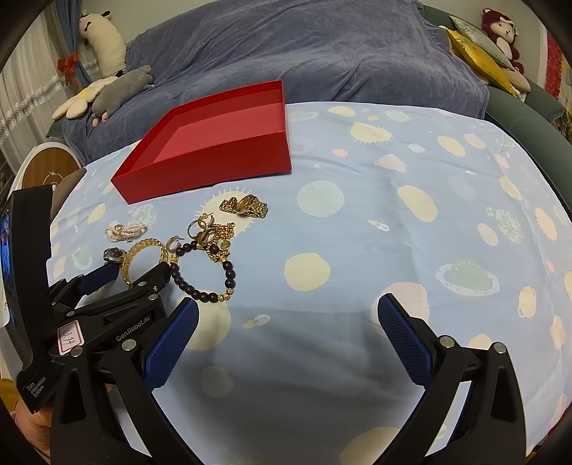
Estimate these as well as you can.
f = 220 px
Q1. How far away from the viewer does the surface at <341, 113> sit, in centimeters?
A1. About 32.5 cm

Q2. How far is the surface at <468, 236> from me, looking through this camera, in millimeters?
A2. About 160 mm

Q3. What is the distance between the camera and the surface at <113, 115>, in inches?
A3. About 29.7 in

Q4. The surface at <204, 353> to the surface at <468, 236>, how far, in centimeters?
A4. About 25.0 cm

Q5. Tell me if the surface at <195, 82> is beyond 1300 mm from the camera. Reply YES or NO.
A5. NO

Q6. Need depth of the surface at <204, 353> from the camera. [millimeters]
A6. About 132 mm

